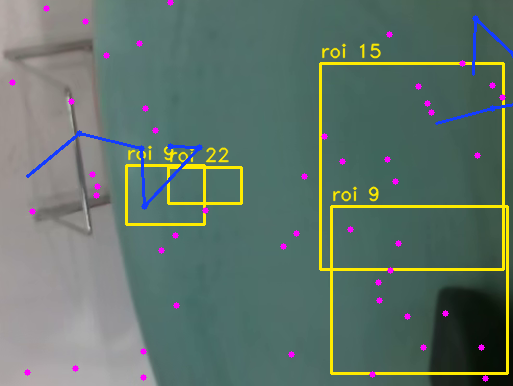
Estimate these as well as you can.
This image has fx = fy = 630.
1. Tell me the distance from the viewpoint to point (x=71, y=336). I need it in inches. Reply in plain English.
Point (x=71, y=336) is at a depth of 14.8 inches.
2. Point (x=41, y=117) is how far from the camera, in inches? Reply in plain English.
From where the picture was taken, point (x=41, y=117) is about 13.7 inches away.
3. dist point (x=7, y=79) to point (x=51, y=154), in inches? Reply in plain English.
Point (x=7, y=79) and point (x=51, y=154) are 1.8 inches apart.
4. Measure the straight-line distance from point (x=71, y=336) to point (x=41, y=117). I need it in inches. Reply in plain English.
distance from point (x=71, y=336) to point (x=41, y=117) is roughly 5.1 inches
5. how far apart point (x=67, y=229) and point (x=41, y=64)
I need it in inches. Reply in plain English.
The straight-line distance between point (x=67, y=229) and point (x=41, y=64) is 3.7 inches.
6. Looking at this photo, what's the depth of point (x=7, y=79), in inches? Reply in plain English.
From the lens, point (x=7, y=79) is about 13.3 inches away.
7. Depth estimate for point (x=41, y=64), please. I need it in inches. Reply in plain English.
Point (x=41, y=64) is at a depth of 13.6 inches.
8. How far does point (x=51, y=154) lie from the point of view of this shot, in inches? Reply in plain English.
The camera sees point (x=51, y=154) at a depth of 13.9 inches.
